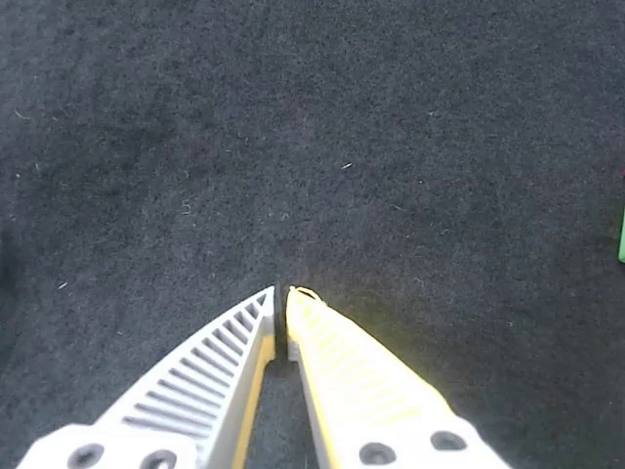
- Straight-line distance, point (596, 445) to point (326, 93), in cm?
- That's roughly 15.5 cm.
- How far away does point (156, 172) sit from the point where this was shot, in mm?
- It's about 174 mm away.
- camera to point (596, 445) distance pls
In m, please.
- About 0.140 m.
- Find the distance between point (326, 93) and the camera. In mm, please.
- Looks like 183 mm.
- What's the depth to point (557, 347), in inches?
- 5.9 in or so.
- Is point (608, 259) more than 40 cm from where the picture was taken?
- No
